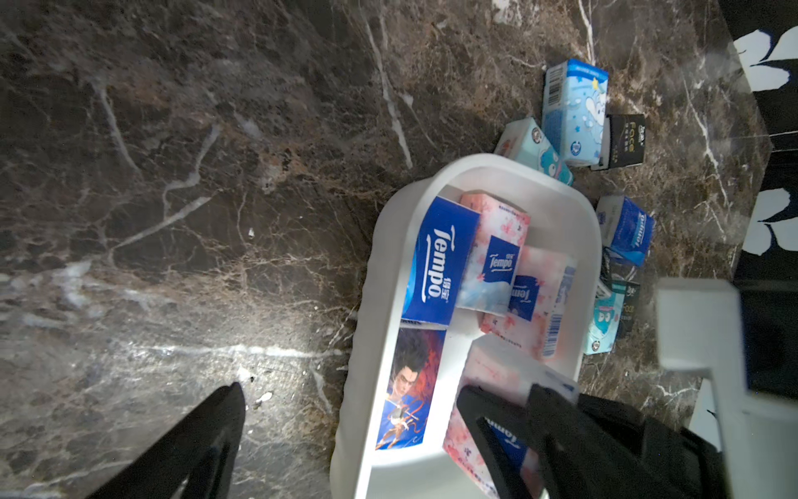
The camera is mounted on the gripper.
Q1. Reading across the image the way English is read, which one comes later, the light blue cartoon pack seen at 575,92 or the blue Tempo pack seen at 447,231?
A1. The light blue cartoon pack.

Q2. Suppose the light blue cartoon pack seen at 575,92 is moved to where the blue Tempo pack seen at 447,231 now sits. Which way does it go in the image, right or left?
A2. Left.

